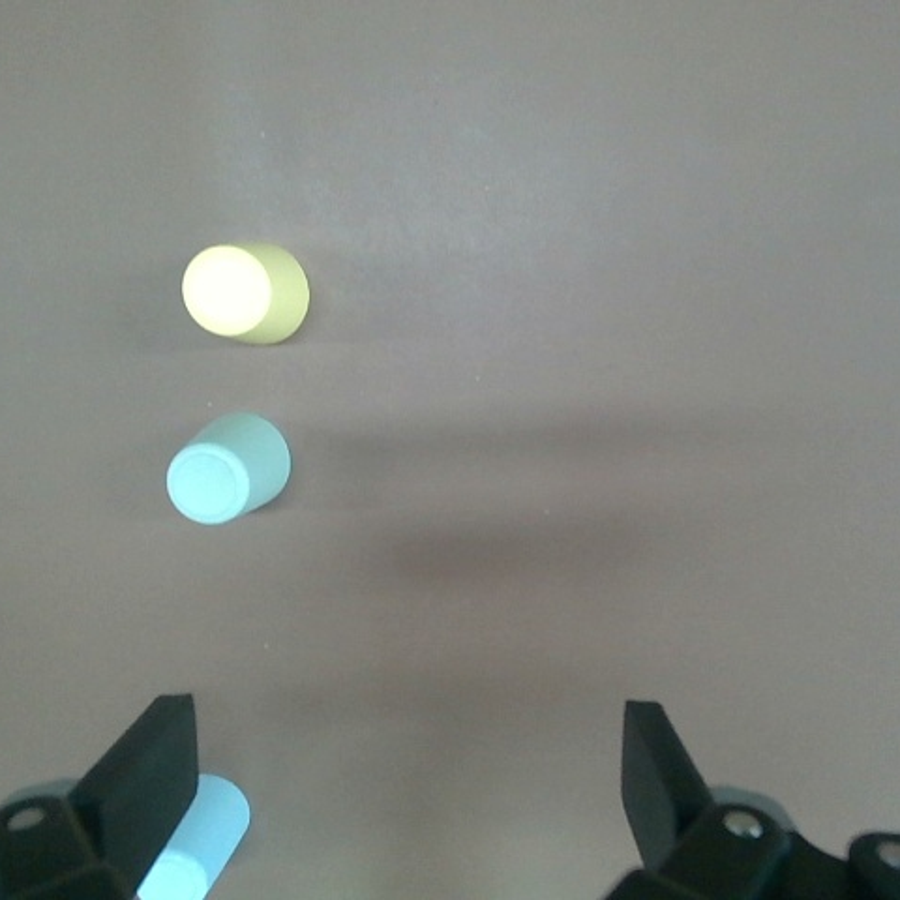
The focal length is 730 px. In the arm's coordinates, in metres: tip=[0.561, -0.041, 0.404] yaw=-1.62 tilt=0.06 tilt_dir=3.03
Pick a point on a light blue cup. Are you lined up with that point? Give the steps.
Light blue cup: pixel (231, 469)
Going straight down, the gripper lands at: (446, 440)
Error right in the image ≈ -0.142 m
Error up in the image ≈ -0.006 m
Image right, in the arm's axes = (cos(yaw), sin(yaw)) = (cos(-1.62), sin(-1.62)) = (-0.049, -0.999)
Image up, in the arm's axes = (-sin(yaw), cos(yaw)) = (0.999, -0.049)
Move = error right * image right + error up * image up = -0.142 * (-0.049, -0.999) + (-0.006) * (0.999, -0.049) = (0.001, 0.142) m
Target = tip + move = (0.561, -0.041) + (0.001, 0.142) = (0.562, 0.101) m
Length of the move = sqrt(0.001^2 + 0.142^2) = 0.142 m
Lined up (within 0.02 m)? 0.142 >= 0.02, so no
